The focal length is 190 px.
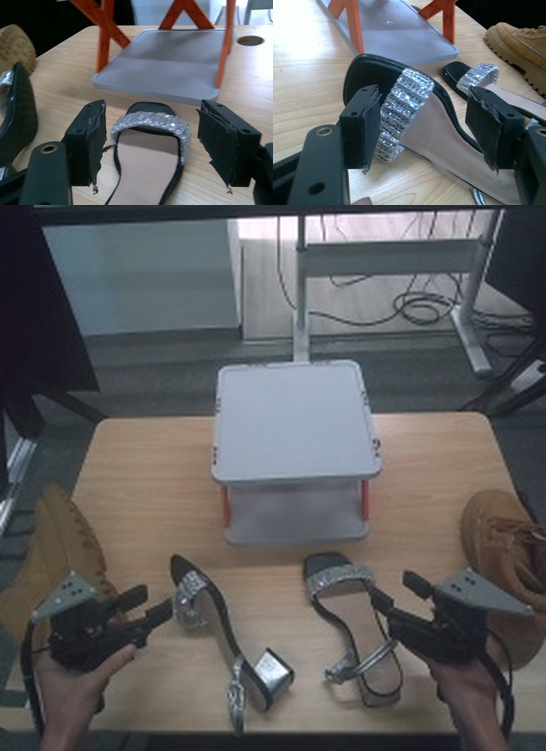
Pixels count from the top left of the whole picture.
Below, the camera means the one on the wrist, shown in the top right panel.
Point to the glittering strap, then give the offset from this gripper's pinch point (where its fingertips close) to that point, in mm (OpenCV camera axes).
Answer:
[406,107], offset (-14, 2, 45)

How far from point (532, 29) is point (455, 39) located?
0.599 ft

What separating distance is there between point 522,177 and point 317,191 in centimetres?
7.4

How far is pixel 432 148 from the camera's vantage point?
20.6cm

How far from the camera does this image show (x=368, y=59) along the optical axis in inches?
6.58

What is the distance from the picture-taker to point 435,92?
6.91 inches

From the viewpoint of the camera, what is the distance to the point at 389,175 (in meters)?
0.196

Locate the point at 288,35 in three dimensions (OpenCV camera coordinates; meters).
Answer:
(-0.187, -0.104, 0.287)

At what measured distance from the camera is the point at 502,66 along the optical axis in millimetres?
480

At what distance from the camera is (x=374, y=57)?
0.168 meters

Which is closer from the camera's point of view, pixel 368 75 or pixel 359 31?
pixel 368 75

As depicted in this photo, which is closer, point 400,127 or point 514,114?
point 514,114

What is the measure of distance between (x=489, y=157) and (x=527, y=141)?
24 mm

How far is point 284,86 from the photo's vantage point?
0.225m

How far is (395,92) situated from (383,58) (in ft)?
0.118

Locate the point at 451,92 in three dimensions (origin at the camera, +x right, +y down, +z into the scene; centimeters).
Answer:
(7.5, -1.9, 33.0)

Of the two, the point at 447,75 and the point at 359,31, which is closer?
the point at 359,31

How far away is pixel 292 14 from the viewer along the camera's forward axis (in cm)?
32.6
